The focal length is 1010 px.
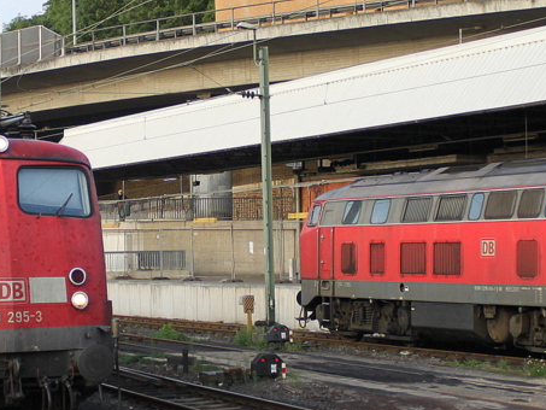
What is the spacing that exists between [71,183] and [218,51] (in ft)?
116

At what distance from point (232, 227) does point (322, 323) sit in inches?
313

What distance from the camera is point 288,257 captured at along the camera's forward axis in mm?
33704

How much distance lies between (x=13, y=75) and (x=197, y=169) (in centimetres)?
1538

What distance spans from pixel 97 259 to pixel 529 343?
38.1 feet

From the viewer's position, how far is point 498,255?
66.4 feet

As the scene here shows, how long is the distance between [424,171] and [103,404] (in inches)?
433

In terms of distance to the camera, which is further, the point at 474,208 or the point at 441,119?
the point at 441,119

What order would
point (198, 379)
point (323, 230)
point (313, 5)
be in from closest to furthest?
point (198, 379) → point (323, 230) → point (313, 5)

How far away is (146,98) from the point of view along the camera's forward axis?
51226 mm

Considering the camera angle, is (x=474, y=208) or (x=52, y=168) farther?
(x=474, y=208)

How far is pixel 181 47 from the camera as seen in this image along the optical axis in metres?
46.8

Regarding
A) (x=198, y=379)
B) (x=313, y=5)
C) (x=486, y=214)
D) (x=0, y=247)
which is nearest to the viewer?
(x=0, y=247)

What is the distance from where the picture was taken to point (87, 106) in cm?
5312

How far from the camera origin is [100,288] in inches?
438

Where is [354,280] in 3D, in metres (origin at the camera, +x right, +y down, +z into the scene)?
(1.89, 1.76, 23.80)

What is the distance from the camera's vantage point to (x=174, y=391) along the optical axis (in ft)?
52.5

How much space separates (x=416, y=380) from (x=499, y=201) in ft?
15.5

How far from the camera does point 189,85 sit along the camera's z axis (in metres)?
49.0

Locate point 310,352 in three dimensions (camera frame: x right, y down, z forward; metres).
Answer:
(0.82, 3.29, 22.61)

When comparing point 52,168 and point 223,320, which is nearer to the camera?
point 52,168

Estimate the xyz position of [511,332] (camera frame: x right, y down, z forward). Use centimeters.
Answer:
(473, 254, 2067)

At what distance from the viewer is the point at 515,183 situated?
66.1 ft
